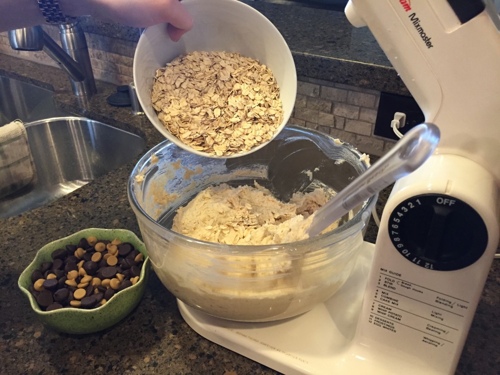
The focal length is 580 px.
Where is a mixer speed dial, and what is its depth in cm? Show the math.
Pixel: (437, 232)
Opposite edges: (389, 221), (486, 244)
Span in pixels = sqrt((486 - 389)**2 + (244 - 221)**2) = 100 px
Real span ~ 7.8 cm
Depth = focal length * real span / span in pixels = 580 * 7.8 / 100 = 45.2 cm
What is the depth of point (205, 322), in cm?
58.0
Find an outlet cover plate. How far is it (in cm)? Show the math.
Pixel: (391, 109)
Opposite edges: (373, 129), (417, 104)
Span in pixels = sqrt((417 - 373)**2 + (129 - 104)**2) = 51 px
Real span ~ 6.9 cm
Depth = focal length * real span / span in pixels = 580 * 6.9 / 51 = 78.5 cm
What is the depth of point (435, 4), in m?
0.43
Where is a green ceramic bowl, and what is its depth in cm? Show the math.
Pixel: (91, 315)
Opposite edges: (35, 312), (148, 260)
Span in pixels = sqrt((148 - 35)**2 + (312 - 260)**2) = 124 px
Real span ~ 12.0 cm
Depth = focal length * real span / span in pixels = 580 * 12.0 / 124 = 56.1 cm
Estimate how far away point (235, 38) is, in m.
0.63
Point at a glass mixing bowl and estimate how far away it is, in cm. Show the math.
Pixel: (250, 264)
Opposite edges: (140, 228), (366, 224)
Span in pixels = sqrt((366 - 140)**2 + (228 - 224)**2) = 226 px
Real span ~ 21.7 cm
Depth = focal length * real span / span in pixels = 580 * 21.7 / 226 = 55.7 cm
